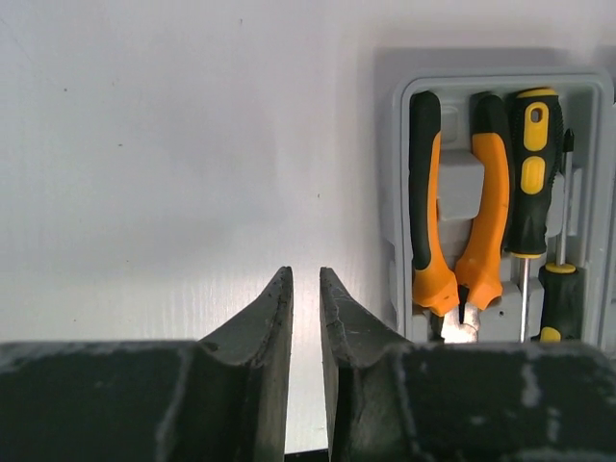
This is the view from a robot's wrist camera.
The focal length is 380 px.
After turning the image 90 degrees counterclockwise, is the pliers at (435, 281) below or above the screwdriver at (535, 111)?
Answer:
below
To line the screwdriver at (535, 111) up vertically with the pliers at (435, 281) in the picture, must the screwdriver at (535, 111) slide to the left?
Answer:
yes
